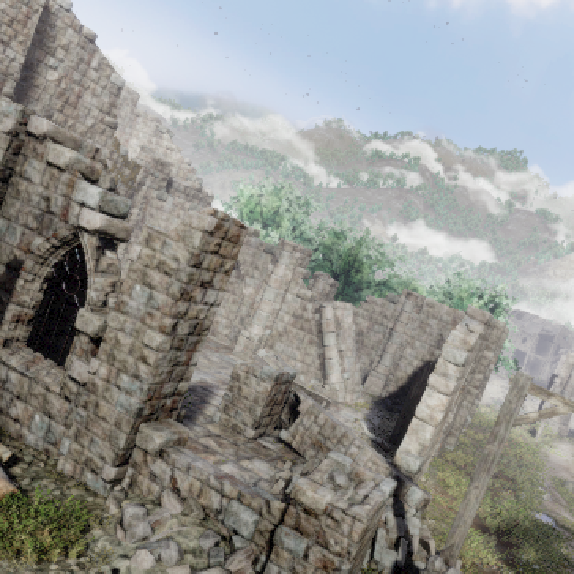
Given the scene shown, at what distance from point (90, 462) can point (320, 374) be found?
1468 centimetres

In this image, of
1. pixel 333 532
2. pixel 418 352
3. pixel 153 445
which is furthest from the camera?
pixel 418 352

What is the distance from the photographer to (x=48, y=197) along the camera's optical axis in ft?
38.4

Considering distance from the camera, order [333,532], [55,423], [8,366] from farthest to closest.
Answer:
[8,366], [55,423], [333,532]

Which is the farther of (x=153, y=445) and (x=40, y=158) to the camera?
(x=40, y=158)

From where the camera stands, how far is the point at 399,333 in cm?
2668

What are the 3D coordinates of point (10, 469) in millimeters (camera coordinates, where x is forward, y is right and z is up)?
(9915, -4982, -3391)

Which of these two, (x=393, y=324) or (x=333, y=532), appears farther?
(x=393, y=324)

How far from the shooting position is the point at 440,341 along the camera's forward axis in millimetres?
26115

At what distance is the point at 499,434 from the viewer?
8.07 meters

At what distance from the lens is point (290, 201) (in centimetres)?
4433

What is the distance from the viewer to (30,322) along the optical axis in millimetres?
12056

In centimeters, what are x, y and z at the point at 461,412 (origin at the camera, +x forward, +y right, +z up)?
(2026, 743, -535)

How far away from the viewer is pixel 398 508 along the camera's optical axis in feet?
38.0

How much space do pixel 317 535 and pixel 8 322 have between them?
818cm

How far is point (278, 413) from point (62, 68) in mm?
17885

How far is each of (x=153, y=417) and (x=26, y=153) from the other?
6479 mm

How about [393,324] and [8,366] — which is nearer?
[8,366]

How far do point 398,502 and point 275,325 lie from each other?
13.9 m

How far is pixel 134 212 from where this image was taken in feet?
95.7

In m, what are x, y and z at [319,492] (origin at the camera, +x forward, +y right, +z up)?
(7.96, 0.55, -3.34)

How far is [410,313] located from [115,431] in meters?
19.6

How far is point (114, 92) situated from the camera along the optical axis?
26.0 meters
